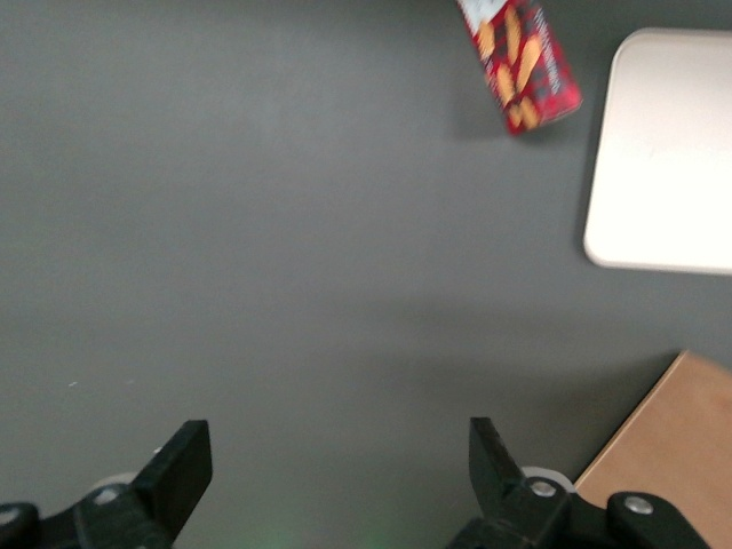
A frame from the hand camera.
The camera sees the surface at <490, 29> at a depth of 18.5 inches.
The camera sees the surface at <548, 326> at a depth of 22.8 inches.
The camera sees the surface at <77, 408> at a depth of 24.6 inches.
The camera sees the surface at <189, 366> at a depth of 23.9 inches.
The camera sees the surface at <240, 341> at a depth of 23.5 inches.
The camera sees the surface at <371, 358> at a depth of 23.5 inches.
